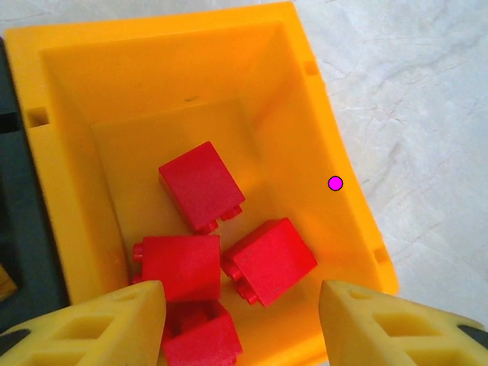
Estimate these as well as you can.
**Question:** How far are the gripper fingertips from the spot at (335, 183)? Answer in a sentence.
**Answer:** That's about 6.9 centimetres.

